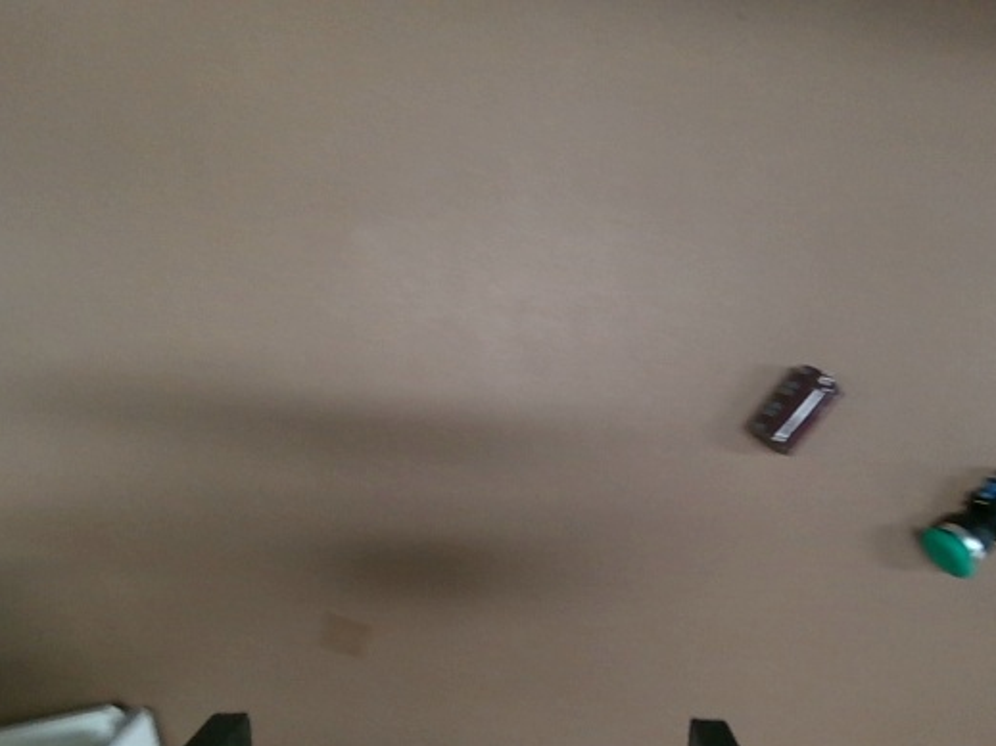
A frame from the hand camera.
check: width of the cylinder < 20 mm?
no
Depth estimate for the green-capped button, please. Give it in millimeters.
470
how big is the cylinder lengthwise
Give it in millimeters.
55
